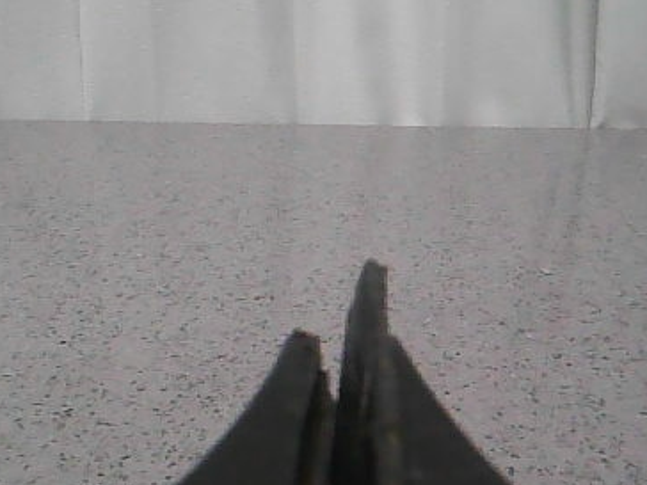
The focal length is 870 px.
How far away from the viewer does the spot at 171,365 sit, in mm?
Approximately 354 mm.

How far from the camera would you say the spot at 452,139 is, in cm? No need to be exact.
Approximately 72 cm.

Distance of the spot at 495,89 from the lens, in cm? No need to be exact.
Approximately 75 cm.

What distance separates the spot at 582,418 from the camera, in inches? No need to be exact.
Approximately 12 in.

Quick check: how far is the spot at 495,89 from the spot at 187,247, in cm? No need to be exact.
Approximately 38 cm.

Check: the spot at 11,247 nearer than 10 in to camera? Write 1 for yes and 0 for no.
0

